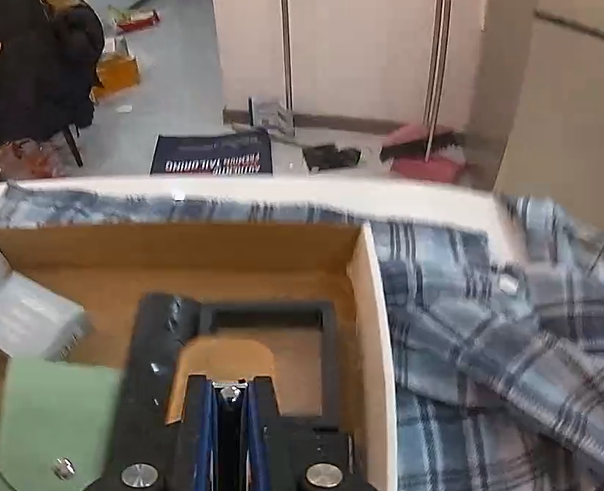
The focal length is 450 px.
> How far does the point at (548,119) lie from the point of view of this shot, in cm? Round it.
It's about 104 centimeters away.
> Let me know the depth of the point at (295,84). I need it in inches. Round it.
62 inches.
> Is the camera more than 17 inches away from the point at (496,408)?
no
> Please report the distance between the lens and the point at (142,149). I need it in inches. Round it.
Maybe 65 inches.
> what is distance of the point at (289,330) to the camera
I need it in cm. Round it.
The point at (289,330) sits about 22 centimeters away.
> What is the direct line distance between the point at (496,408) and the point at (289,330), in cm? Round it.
My estimate is 12 centimeters.
